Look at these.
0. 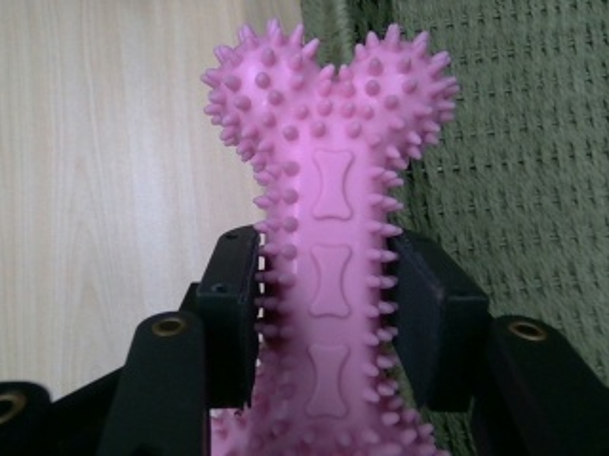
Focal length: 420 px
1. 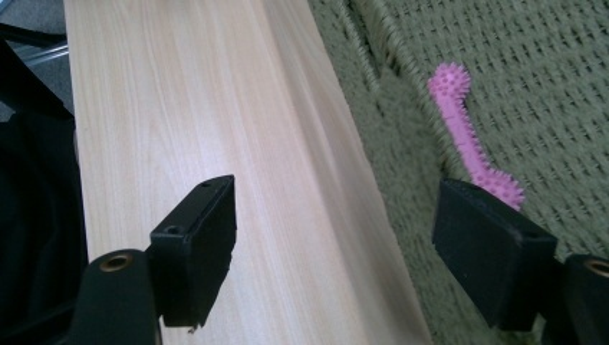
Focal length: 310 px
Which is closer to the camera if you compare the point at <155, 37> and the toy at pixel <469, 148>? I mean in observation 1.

The toy at pixel <469, 148> sits closer.

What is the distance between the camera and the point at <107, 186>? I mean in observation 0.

Somewhere near 27.5 cm.

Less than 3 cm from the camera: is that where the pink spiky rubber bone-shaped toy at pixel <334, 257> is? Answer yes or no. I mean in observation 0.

no

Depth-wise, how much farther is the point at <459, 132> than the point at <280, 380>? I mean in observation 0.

Roughly 19.8 cm farther from the camera.

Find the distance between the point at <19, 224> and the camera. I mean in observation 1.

Maybe 29.8 cm.

